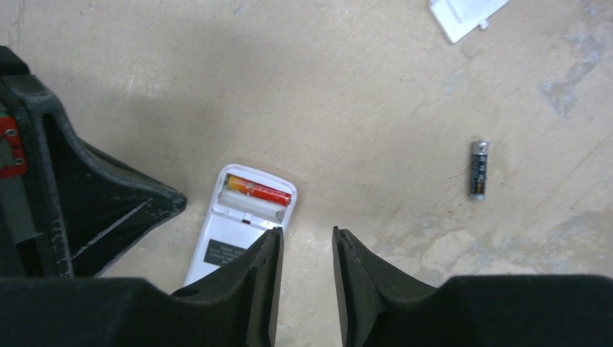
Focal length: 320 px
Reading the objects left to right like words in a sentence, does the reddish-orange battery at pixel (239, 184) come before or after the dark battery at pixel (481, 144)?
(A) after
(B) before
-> (B) before
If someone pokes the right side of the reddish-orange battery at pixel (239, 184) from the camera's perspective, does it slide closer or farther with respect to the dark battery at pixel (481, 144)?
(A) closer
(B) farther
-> (B) farther
